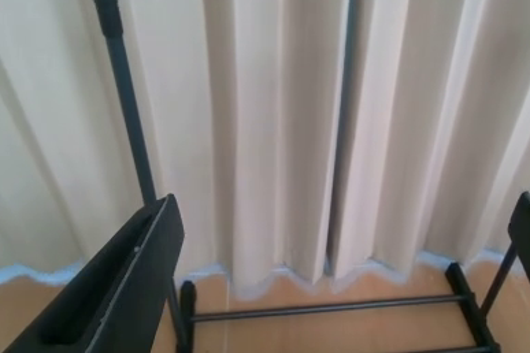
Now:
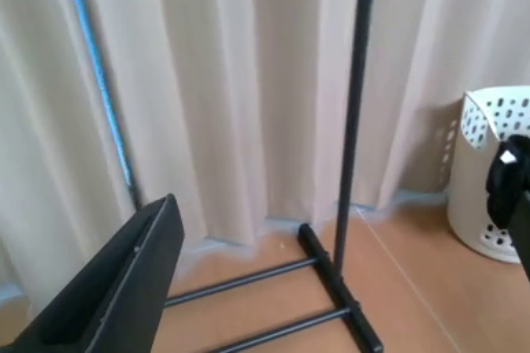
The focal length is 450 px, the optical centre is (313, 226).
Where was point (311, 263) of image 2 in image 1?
[457, 299]
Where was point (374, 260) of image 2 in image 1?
[514, 309]
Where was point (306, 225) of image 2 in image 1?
[456, 264]
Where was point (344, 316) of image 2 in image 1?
out of view
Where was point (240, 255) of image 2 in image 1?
[393, 279]
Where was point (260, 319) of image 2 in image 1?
[409, 339]
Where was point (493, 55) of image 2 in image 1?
out of view
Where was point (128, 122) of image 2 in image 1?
[350, 165]
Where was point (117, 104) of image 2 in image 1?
[347, 151]
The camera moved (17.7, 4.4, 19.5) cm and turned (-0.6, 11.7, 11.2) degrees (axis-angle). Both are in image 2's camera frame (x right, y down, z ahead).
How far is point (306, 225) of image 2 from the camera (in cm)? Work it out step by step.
Same point in image 1: (456, 264)
Lens distortion: small
Corrected for the turn = (456, 264) rotated by (0.6, -11.7, -11.2) degrees = (364, 239)
Disparity in x = 364 - 306 = 58 px
Pixels from centre = 364 - 313 = 51 px
Depth = (focal length * move right - pixels from centre * move ahead) / disparity = (450 * 17.7 - 51 * 19.5) / 58 = (7965 - 994.5) / 58 = 6970.5 / 58 = 120.2 cm
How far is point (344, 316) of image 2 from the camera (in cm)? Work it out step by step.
Same point in image 1: out of view, so can't triangulate
Depth: about 99.8 cm
